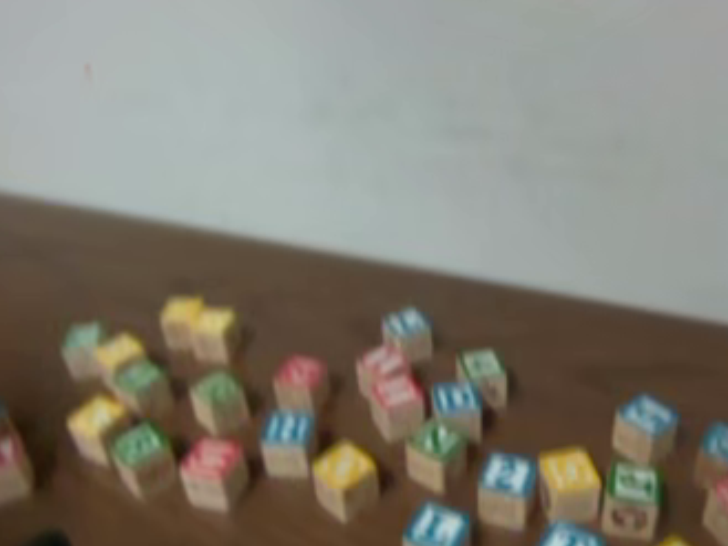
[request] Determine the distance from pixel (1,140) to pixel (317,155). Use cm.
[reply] 45.3 centimeters
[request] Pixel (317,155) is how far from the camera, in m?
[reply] 0.698 meters
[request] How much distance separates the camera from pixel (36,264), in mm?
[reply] 785 millimeters
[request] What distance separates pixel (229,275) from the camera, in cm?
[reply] 72.6 centimeters
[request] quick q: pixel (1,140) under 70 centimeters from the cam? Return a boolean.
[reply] false
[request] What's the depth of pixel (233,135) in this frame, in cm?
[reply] 73.6 centimeters
